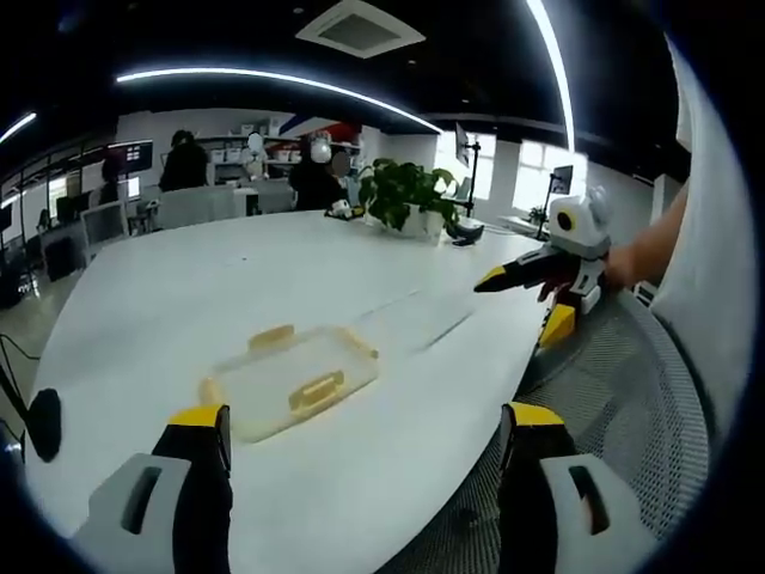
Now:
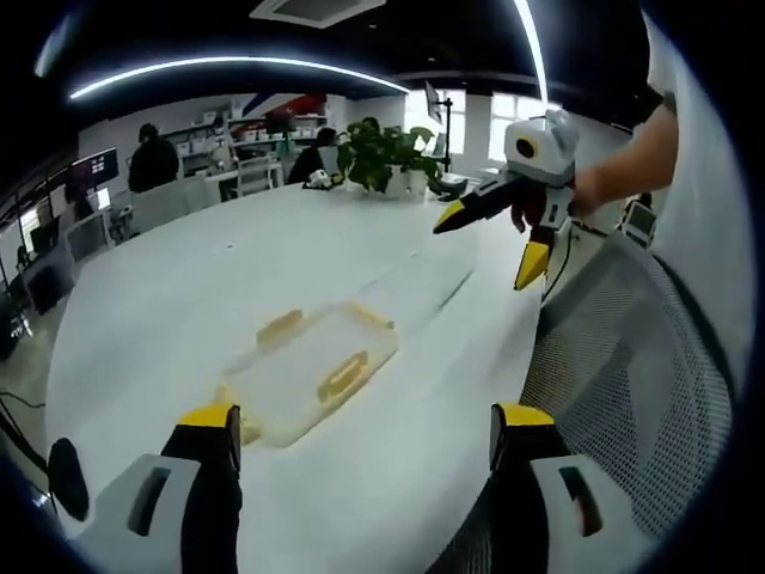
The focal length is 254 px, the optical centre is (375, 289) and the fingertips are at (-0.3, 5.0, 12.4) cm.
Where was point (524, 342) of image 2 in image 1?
[508, 388]
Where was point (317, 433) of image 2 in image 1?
[286, 436]
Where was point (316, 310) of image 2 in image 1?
[309, 329]
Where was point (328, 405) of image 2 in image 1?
[298, 414]
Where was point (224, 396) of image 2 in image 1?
[209, 389]
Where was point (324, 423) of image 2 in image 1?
[294, 429]
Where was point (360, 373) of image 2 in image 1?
[334, 391]
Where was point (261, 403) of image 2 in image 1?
[241, 401]
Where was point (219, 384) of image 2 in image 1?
[206, 377]
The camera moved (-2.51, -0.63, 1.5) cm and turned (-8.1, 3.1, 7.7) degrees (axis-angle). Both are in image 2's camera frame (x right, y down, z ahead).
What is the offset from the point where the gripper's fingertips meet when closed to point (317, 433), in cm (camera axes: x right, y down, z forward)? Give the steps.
Match in image 1: (286, 436)
Lens distortion: too large to triangulate
Estimated depth ≈ 17.9 cm
Right of the camera ≈ -4.7 cm
Down from the camera ≈ 11.7 cm
Offset = (right, down, depth) − fingertips = (-4.7, 11.7, 17.9) − (-0.3, 5.0, 12.4) = (-4.4, 6.7, 5.5) cm
If I closed now, would that point be between the fingertips? no
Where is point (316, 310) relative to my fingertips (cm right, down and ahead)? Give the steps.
Match in image 1: (309, 329)
Lens distortion: small
Without the rotation = (309, 329) rotated by (8.1, -3.1, -7.7) degrees = (299, 303)
Shift in x = 299 − 316 = -17 px
Pixels from centre = 299 − 375 = -76 px
Depth = (focal length × move right − pixels from centre × move ahead) ÷ shift = (254 × (-2.51) − (-76) × 1.5) ÷ (-17) = (-637.54 − (-114)) ÷ (-17) = -523.54 ÷ (-17) = 30.8 cm
Right of the camera ≈ -7.4 cm
Down from the camera ≈ 2.6 cm
Offset = (right, down, depth) − fingertips = (-7.4, 2.6, 30.8) − (-0.3, 5.0, 12.4) = (-7.1, -2.4, 18.4) cm
If I closed now, would that point be between the fingertips? no
